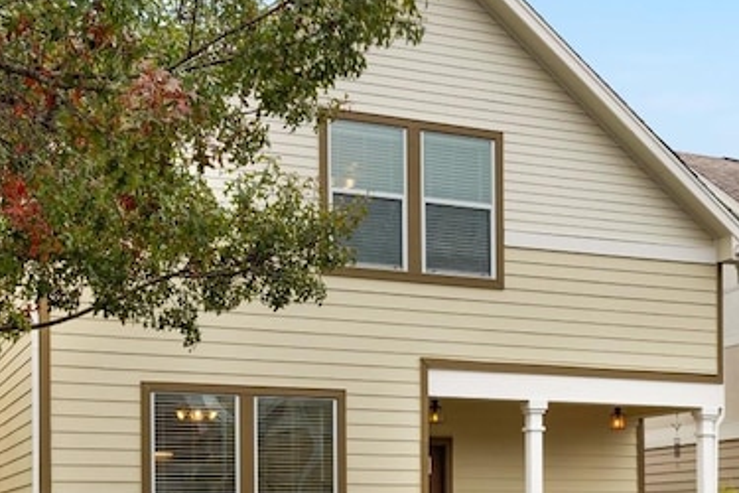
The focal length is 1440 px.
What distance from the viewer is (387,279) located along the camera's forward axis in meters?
15.2

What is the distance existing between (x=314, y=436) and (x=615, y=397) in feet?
11.8

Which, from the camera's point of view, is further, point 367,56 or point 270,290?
point 367,56

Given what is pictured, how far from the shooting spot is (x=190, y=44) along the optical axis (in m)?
9.15

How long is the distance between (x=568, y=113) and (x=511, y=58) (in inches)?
36.0

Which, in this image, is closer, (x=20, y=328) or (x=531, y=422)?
(x=20, y=328)

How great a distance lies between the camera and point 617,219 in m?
16.5

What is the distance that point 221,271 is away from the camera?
10.6m

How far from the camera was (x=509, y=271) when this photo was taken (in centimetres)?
1583

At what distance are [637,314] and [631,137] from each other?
2.02 metres

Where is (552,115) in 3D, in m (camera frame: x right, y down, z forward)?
(2.08, -1.48, 16.39)

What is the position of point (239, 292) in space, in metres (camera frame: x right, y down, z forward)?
(-0.97, 0.35, 10.79)

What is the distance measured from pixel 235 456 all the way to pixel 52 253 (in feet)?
18.6

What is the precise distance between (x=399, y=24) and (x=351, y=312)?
19.6 feet

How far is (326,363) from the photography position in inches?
583

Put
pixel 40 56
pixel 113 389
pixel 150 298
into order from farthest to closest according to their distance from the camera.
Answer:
pixel 113 389
pixel 150 298
pixel 40 56

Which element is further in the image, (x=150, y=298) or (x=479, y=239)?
(x=479, y=239)

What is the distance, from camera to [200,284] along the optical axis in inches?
418

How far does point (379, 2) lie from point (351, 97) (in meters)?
6.16

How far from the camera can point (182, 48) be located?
9.06 meters

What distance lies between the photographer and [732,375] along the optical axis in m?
21.2

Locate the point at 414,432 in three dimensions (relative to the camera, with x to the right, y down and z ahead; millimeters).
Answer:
(476, 1955, 15113)

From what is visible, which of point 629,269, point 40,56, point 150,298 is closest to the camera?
point 40,56
